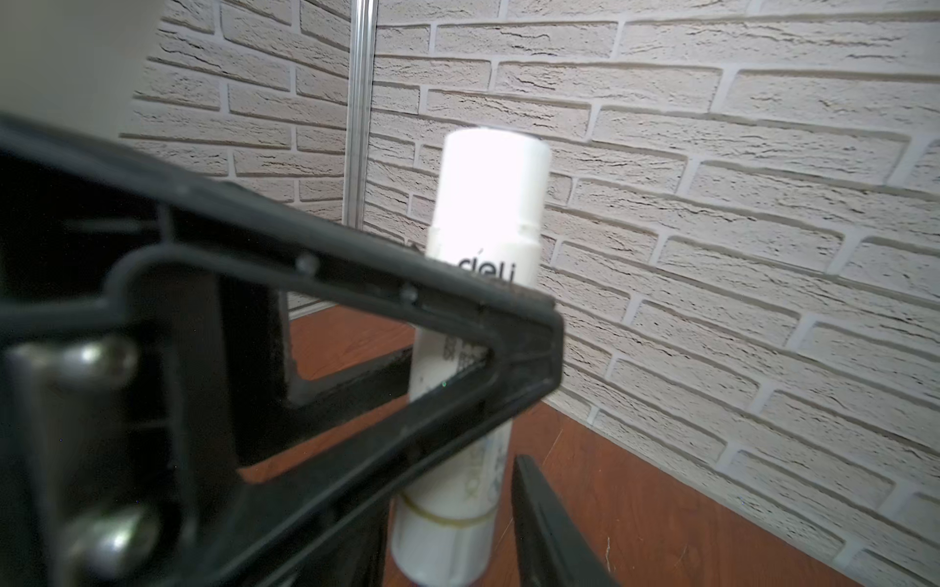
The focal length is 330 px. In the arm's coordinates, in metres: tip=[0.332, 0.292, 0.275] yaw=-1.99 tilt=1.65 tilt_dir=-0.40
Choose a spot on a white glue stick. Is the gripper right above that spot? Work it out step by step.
White glue stick: at (484, 231)
Where the gripper would land: (446, 474)
Offset right in the picture: about -0.001 m
Offset up in the picture: about -0.005 m (measured in the arm's xy plane; from this camera angle, the point appears above the landing spot)
Picture right, in the arm's axes = (cos(yaw), sin(yaw)) = (cos(-1.99), sin(-1.99)) = (-0.407, -0.913)
Picture up, in the arm's axes = (-sin(yaw), cos(yaw)) = (0.913, -0.407)
Move = offset right * picture right + offset up * picture up = -0.001 * (-0.407, -0.913) + (-0.005) * (0.913, -0.407) = (-0.004, 0.003) m
Target = tip + move = (0.332, 0.292) + (-0.004, 0.003) = (0.328, 0.295) m
Distance to move = sqrt((-0.004)^2 + 0.003^2) = 0.005 m
Lined up (within 0.02 m)? 0.005 < 0.02, so yes
